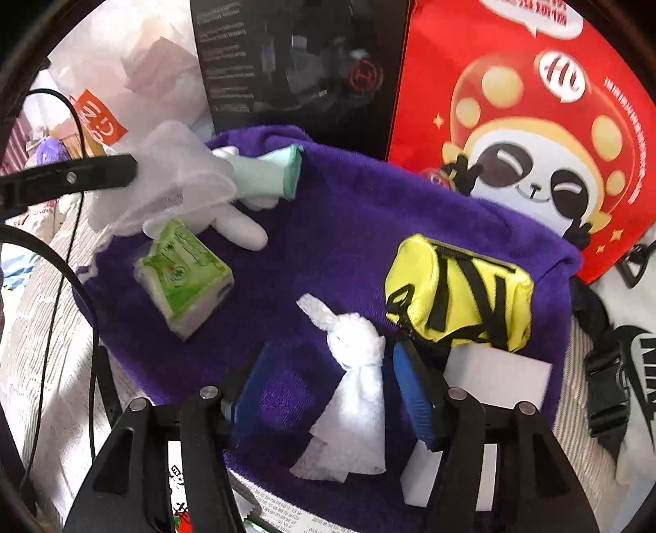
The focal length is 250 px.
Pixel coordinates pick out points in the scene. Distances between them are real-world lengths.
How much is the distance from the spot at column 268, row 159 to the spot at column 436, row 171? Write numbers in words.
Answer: thirteen centimetres
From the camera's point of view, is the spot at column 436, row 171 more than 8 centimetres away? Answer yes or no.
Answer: yes
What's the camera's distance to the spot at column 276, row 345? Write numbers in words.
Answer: fourteen centimetres
